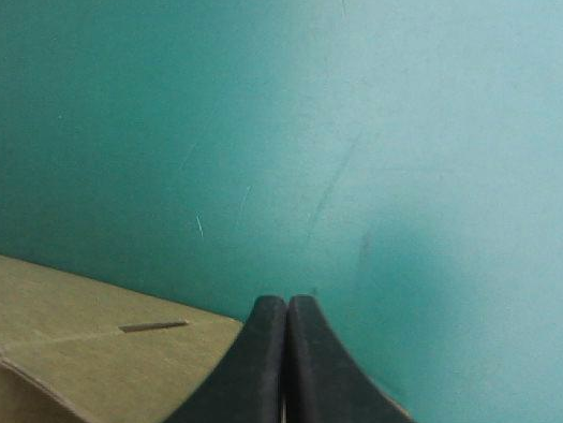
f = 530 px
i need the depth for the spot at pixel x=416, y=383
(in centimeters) 28.0 centimeters
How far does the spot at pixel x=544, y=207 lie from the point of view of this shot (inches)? 10.6 inches
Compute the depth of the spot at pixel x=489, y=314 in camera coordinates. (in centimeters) 27.0 centimeters
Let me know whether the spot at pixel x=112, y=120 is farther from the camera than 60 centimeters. no
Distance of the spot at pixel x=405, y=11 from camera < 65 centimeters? yes
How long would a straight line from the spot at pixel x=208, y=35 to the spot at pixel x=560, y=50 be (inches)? 7.5 inches
